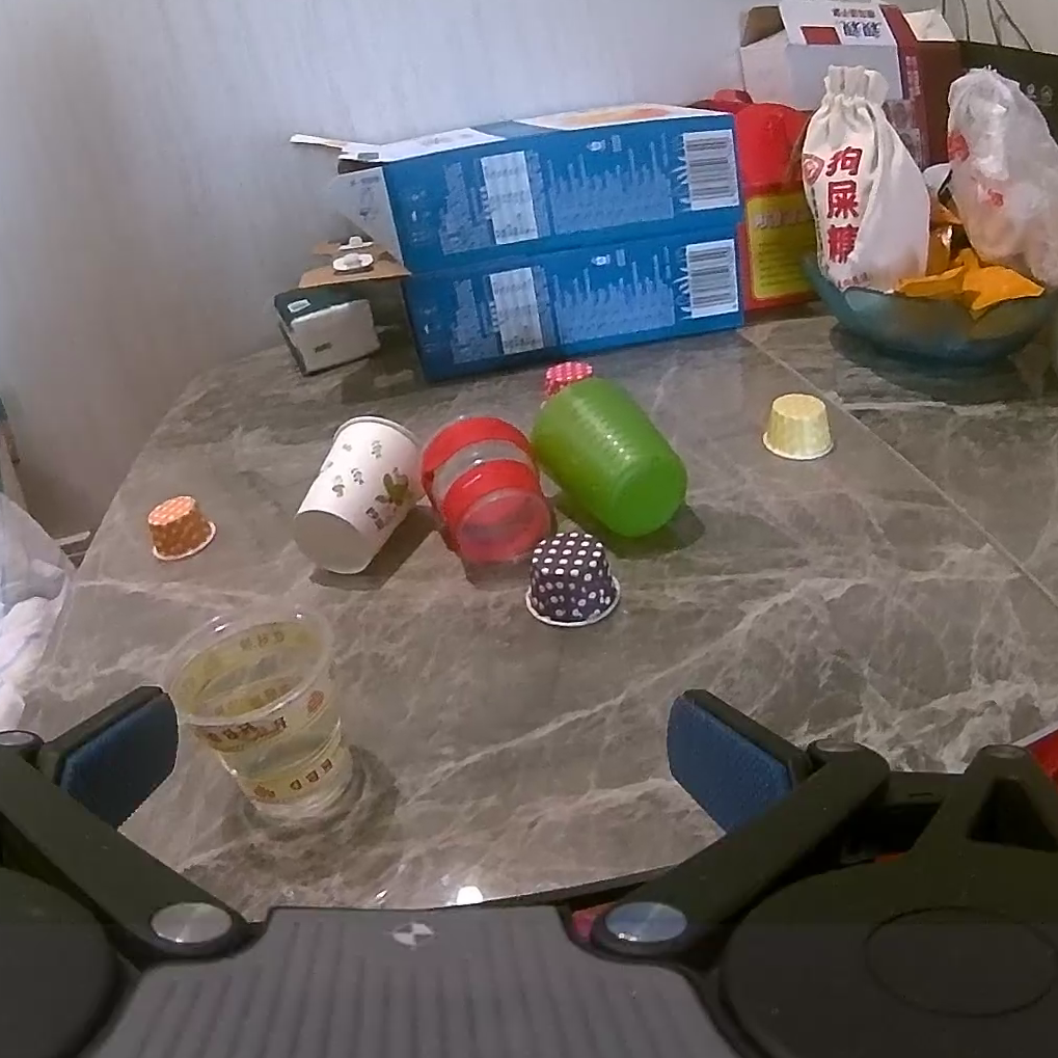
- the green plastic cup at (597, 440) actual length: 10 cm
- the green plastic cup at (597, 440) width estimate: 6 cm
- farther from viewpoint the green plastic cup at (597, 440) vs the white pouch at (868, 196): the white pouch
